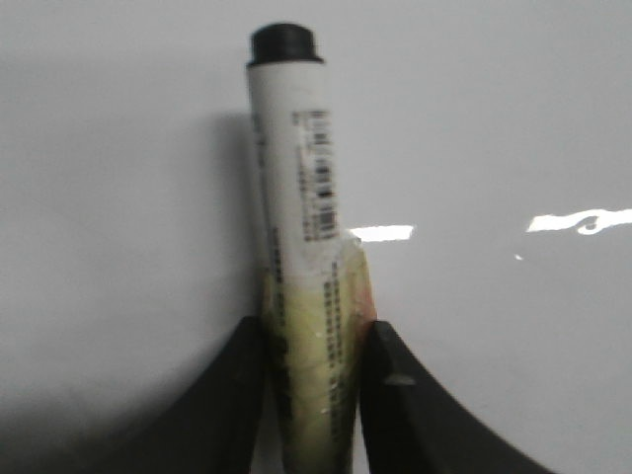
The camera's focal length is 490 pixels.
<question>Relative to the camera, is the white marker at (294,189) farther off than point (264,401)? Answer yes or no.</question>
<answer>no</answer>
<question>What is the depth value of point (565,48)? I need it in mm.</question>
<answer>Estimated at 129 mm.</answer>
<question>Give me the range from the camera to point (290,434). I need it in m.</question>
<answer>0.102 m from the camera.</answer>
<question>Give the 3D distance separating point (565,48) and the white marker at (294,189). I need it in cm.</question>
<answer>They're about 8.8 cm apart.</answer>
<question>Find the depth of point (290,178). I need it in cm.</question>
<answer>That's 9.1 cm.</answer>
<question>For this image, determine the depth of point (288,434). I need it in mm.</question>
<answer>Roughly 102 mm.</answer>
